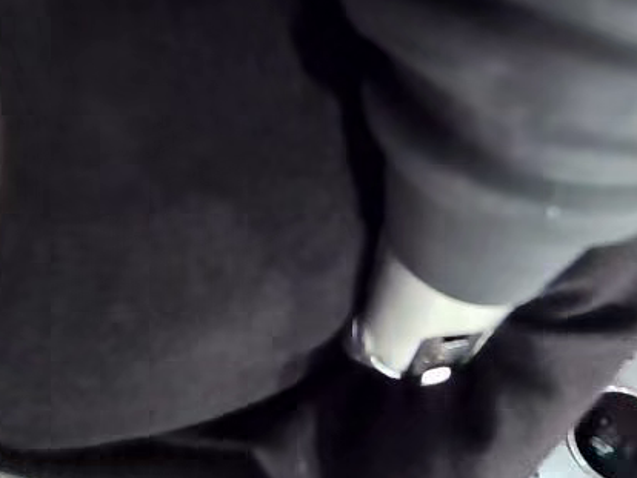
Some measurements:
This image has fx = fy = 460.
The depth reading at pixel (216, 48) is 76 millimeters.
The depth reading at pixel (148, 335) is 82 millimeters.
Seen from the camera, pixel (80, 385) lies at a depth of 84 millimeters.
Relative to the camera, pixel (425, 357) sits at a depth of 86 millimeters.
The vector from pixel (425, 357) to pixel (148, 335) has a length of 48 millimeters.
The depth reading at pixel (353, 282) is 90 millimeters.
